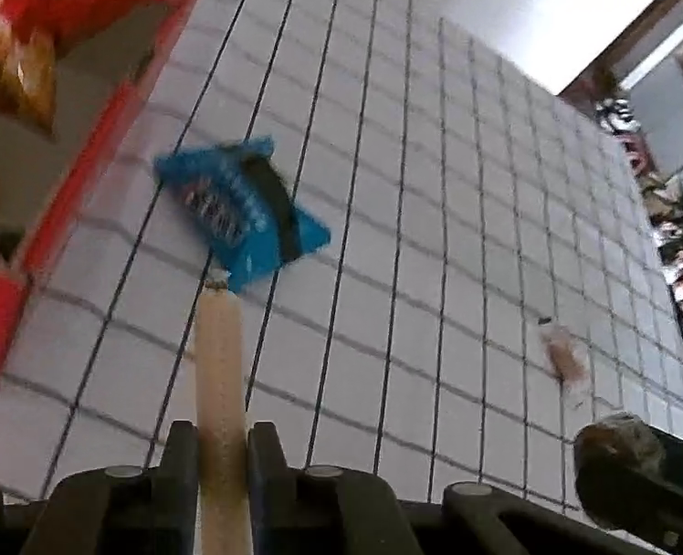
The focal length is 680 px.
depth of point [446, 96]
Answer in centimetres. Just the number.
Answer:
57.2
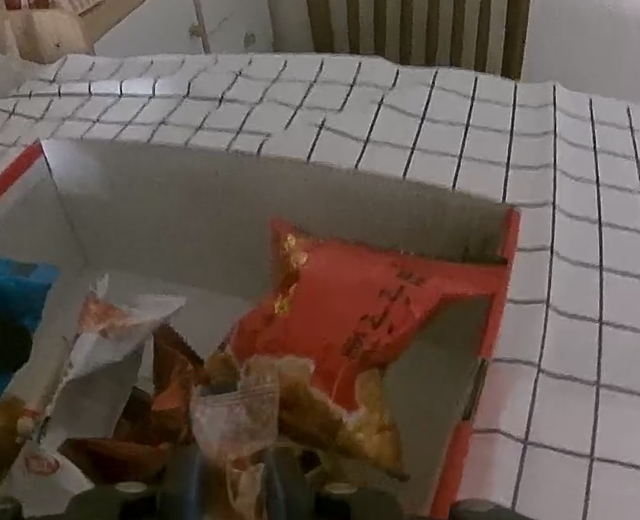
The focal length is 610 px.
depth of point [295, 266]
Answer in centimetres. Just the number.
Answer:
23.5
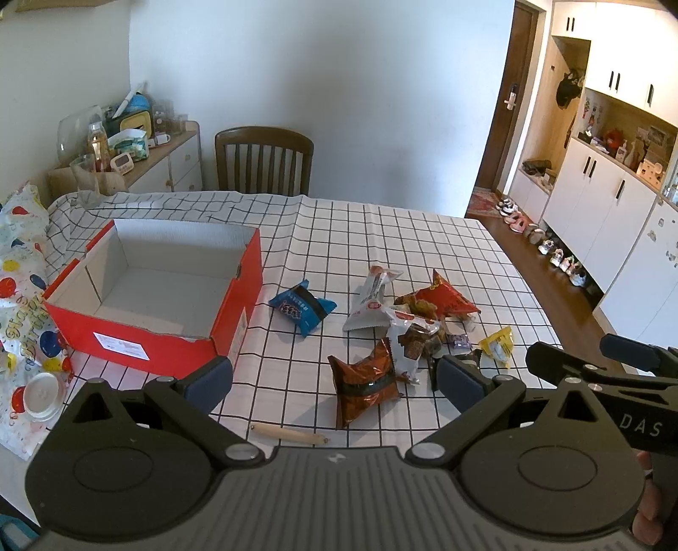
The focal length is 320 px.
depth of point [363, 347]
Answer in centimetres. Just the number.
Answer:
43.5
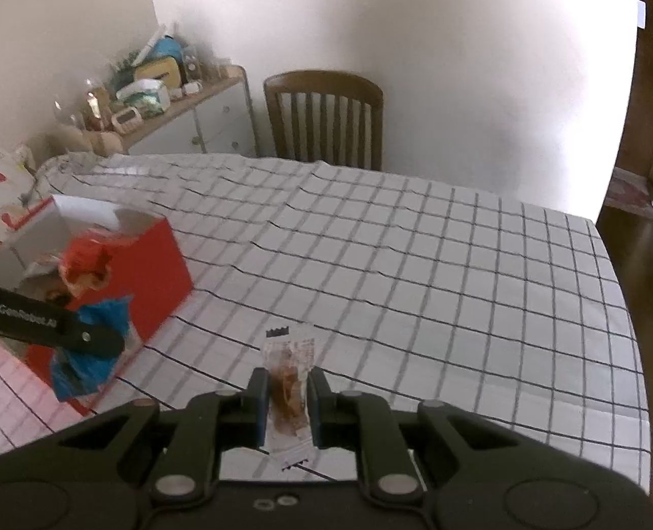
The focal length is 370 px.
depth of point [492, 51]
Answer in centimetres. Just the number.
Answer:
88.9
